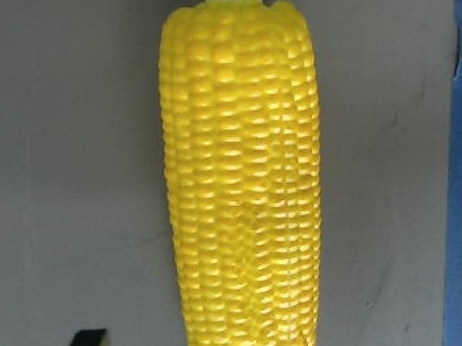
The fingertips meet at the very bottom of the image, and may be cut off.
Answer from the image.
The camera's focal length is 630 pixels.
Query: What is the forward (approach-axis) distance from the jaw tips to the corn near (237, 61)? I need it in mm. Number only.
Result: 32
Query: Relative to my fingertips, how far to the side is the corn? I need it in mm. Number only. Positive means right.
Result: -16
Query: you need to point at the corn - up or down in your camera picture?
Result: up
